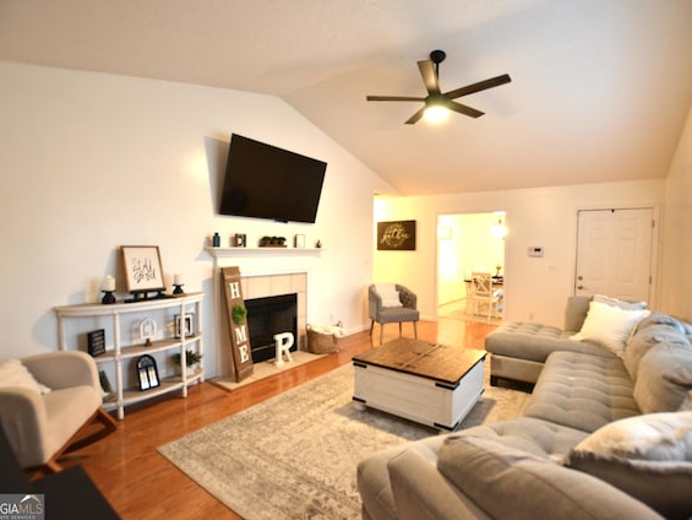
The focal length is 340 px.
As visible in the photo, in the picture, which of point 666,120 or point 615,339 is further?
point 666,120

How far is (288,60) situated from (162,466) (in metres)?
3.27

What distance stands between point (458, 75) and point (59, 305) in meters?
4.01

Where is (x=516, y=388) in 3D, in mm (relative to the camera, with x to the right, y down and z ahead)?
(1675, 1257, 3282)

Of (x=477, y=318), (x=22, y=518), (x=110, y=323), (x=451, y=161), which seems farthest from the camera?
(x=477, y=318)

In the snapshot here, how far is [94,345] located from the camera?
281 centimetres

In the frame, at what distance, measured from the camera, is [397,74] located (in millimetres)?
3391

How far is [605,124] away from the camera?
3.62 m

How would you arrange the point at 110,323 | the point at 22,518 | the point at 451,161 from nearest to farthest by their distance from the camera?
1. the point at 22,518
2. the point at 110,323
3. the point at 451,161

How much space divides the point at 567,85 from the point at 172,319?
4.40 metres

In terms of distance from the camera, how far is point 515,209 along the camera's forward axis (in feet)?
18.2

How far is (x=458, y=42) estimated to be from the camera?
2869 millimetres

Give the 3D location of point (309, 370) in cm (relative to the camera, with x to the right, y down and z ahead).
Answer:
(-40, 124, 384)

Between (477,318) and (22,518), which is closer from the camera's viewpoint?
(22,518)

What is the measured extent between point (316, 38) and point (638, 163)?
4.30 m

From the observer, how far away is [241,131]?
3858mm

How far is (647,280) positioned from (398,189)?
3988mm

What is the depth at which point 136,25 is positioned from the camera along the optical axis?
7.28 ft

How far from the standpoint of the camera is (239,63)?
3.03 m

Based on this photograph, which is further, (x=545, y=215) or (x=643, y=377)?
(x=545, y=215)

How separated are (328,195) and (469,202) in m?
2.63

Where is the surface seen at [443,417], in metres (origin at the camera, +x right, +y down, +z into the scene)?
(0.72, 1.16, 2.48)

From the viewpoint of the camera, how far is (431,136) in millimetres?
4478
